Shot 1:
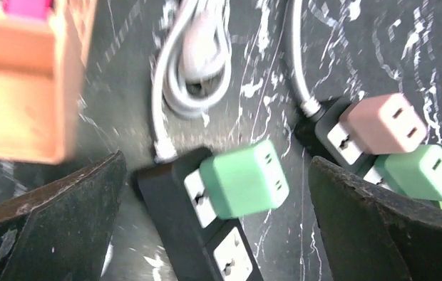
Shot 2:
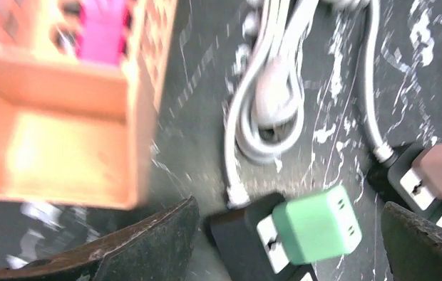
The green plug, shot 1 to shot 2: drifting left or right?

right

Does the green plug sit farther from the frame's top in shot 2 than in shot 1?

yes

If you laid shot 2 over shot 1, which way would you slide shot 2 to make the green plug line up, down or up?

up

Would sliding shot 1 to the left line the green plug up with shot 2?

no

